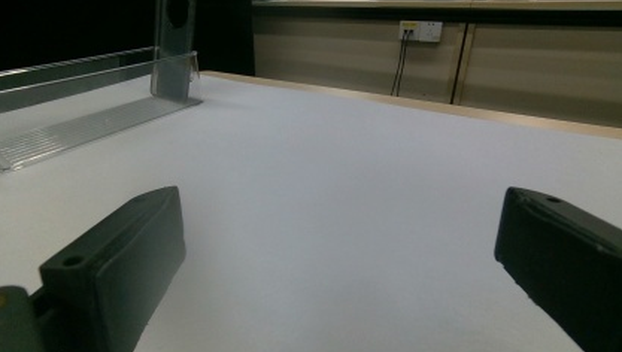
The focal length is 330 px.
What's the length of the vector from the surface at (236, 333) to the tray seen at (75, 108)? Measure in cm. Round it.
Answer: ~32 centimeters.
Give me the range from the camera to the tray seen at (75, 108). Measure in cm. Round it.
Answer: ~34 centimeters.
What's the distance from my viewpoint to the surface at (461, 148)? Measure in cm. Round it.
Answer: ~33 centimeters.
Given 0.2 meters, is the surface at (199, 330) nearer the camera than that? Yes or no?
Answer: Yes.
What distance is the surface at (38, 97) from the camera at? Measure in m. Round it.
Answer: ~0.31 meters.
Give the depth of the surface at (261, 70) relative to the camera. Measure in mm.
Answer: ~1822 millimeters.
